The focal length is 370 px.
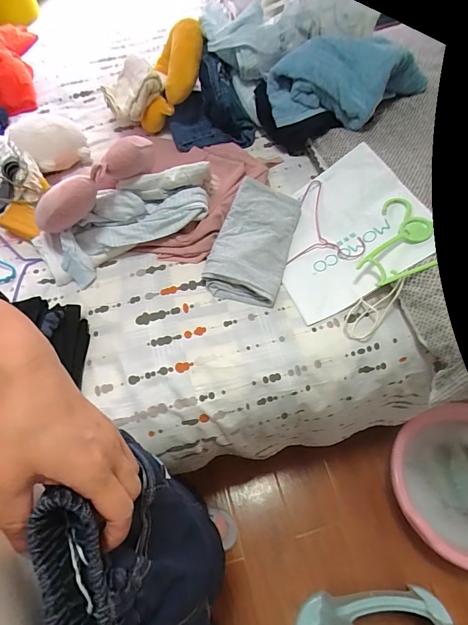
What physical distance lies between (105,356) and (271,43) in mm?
932

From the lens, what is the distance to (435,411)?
109.8 cm

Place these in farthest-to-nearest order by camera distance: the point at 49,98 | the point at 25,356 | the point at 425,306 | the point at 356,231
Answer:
the point at 49,98 → the point at 356,231 → the point at 425,306 → the point at 25,356

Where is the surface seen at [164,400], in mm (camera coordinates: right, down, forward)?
(-124, 158, 674)

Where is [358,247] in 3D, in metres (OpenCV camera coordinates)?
(0.262, -0.136, 0.788)

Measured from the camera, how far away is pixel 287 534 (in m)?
1.071

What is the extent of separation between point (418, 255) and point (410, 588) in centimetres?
84.0

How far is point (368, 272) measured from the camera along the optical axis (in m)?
0.750

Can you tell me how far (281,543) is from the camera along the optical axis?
1.061m

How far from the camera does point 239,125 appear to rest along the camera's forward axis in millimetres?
1084

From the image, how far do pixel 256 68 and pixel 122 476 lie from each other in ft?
3.686

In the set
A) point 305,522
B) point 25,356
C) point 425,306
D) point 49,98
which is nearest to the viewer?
point 25,356

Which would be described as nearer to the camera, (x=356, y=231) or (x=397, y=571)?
(x=356, y=231)

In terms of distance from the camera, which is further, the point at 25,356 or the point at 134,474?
the point at 134,474

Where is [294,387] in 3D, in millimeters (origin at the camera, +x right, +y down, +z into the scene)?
(112, 138, 694)

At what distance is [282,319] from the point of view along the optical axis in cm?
74.1

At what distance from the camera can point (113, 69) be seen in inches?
50.96

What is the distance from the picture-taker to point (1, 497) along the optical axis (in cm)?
21.7

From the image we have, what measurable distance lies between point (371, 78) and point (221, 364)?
33.67 inches

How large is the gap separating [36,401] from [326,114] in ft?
3.238

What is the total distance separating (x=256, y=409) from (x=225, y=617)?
0.707 metres

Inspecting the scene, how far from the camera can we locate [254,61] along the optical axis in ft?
3.374
